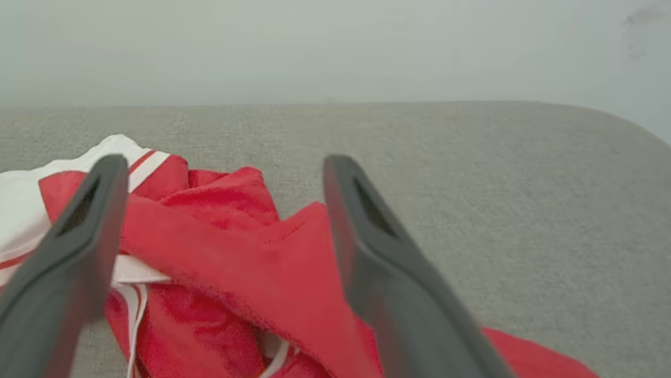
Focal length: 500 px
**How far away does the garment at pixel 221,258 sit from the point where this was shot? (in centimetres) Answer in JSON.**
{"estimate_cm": 22}

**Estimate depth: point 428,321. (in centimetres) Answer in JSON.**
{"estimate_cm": 8}

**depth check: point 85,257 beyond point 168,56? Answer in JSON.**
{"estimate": false}

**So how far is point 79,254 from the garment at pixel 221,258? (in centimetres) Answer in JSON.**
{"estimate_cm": 14}

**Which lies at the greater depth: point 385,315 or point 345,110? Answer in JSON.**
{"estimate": "point 345,110"}

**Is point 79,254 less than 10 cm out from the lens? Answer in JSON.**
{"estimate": true}

